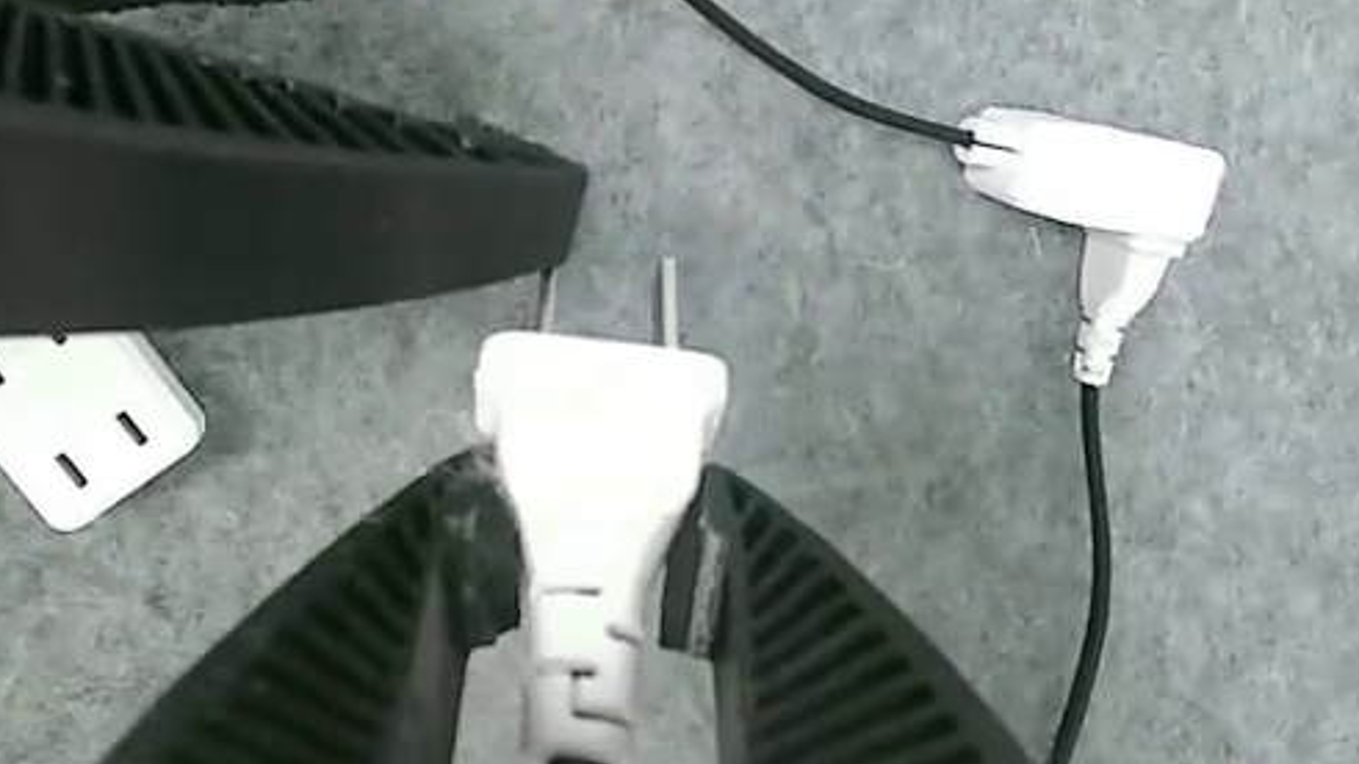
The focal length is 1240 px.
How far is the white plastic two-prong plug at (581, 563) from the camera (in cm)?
11.7
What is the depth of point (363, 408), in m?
0.250
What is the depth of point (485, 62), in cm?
25.2
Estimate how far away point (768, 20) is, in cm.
27.1
